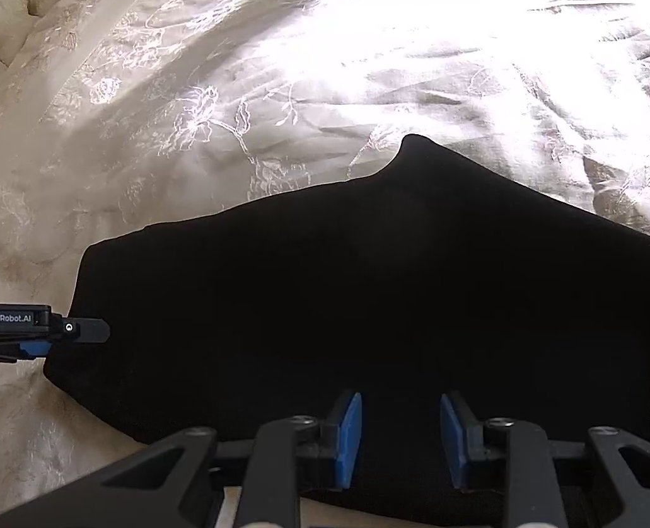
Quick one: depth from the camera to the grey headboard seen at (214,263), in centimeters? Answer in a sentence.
I can't tell, because I don't see any grey headboard.
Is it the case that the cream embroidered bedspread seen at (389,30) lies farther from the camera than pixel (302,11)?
No.
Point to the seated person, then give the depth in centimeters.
There isn't a seated person in this view.
